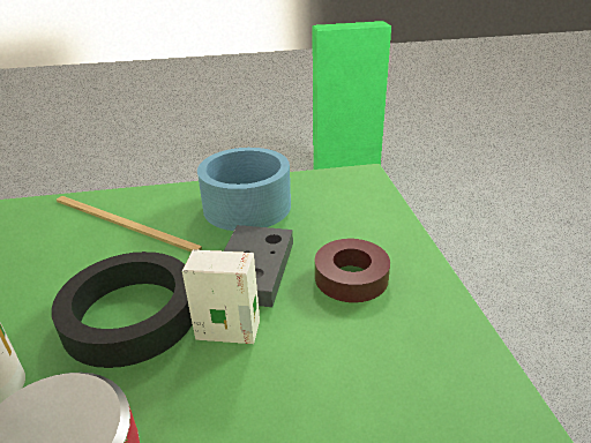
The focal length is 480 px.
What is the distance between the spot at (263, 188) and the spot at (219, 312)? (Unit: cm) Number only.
15.4
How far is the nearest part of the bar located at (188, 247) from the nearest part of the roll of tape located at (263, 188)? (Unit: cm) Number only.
3.7
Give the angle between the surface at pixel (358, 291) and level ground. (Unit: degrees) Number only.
90
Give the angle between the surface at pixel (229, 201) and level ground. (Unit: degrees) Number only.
90
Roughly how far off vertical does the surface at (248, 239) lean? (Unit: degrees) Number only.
90
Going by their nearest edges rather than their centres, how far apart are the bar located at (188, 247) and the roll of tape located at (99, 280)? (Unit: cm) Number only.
3.6
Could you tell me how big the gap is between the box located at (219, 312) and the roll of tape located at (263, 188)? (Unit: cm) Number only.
12.0
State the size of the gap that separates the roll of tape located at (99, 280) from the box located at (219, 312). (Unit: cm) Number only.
0.7
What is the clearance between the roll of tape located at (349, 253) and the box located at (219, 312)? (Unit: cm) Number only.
5.9
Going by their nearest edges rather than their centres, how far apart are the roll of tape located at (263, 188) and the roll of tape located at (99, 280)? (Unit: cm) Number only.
8.1
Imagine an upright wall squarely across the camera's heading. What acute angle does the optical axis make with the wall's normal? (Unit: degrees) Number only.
33
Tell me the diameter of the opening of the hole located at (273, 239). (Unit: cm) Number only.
1.5
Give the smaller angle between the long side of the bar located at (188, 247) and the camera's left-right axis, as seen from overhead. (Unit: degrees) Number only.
31
